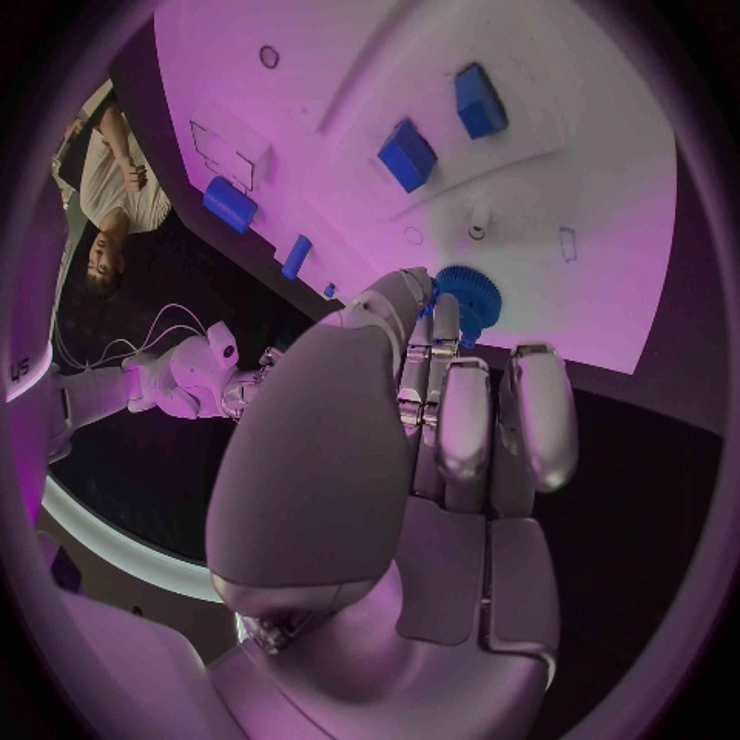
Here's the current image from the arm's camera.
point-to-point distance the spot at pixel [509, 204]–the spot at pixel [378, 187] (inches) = 3.0
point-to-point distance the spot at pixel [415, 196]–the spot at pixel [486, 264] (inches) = 2.5
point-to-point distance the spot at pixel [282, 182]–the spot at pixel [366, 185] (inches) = 3.5
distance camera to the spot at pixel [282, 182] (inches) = 5.7
